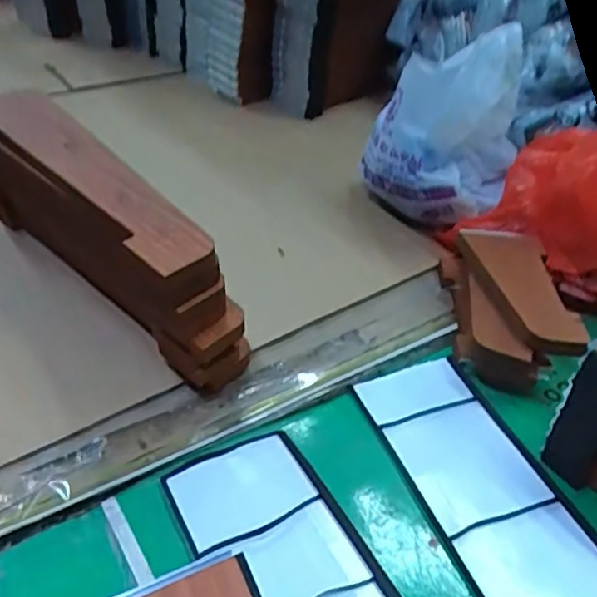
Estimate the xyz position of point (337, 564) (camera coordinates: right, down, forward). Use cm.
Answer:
(2.4, 16.4, 37.2)

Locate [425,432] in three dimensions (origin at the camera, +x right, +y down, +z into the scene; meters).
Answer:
(0.098, 0.104, 0.465)

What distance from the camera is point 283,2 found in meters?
0.91

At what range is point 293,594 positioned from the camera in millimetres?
357

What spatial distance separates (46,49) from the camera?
1015mm

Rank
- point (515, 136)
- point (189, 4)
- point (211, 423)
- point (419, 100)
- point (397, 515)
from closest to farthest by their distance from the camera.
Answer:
point (397, 515) < point (211, 423) < point (419, 100) < point (515, 136) < point (189, 4)

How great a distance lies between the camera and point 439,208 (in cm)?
65.1

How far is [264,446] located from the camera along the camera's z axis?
1.458 ft

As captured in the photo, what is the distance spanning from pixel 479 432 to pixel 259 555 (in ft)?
0.64

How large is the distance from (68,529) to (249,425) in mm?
144

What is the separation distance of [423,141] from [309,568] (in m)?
0.41

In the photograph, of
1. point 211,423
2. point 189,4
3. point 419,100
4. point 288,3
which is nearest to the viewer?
point 211,423

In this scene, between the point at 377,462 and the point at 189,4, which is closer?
the point at 377,462

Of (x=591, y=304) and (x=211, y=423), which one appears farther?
(x=591, y=304)

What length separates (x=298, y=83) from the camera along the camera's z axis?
1.04 meters

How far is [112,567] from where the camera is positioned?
0.37m

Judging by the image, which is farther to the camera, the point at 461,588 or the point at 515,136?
the point at 515,136

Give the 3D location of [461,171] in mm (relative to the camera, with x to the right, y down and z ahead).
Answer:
(174, -135, 643)

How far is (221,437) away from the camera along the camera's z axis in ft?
1.49

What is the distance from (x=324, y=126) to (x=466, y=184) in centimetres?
57.5

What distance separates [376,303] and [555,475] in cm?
22.7

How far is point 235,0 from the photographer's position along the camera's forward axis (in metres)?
1.02

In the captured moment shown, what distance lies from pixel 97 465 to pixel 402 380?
249mm
